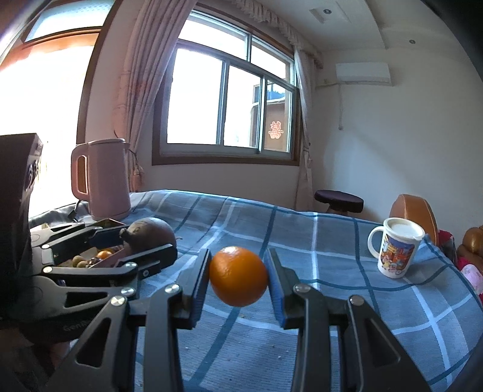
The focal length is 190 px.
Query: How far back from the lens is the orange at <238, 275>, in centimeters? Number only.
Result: 9
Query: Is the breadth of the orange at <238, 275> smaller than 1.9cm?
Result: no
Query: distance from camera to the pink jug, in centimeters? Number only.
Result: 40
